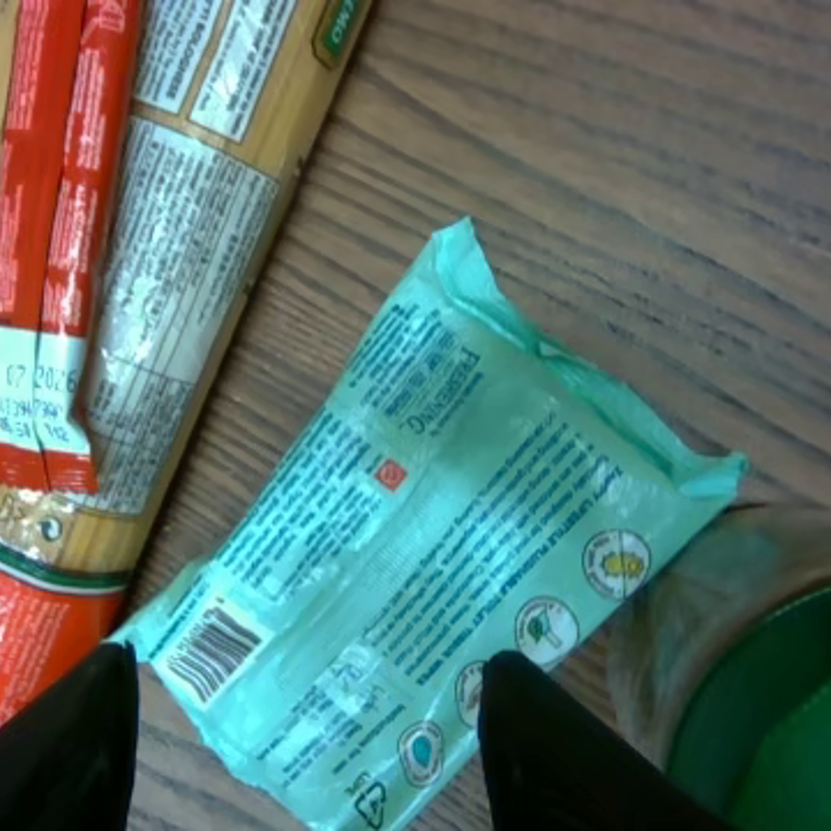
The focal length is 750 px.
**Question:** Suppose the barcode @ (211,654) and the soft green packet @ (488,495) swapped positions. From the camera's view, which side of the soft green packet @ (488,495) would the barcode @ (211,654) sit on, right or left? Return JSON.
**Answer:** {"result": "right"}

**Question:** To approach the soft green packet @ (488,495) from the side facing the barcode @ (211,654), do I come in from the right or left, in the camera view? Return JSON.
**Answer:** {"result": "left"}

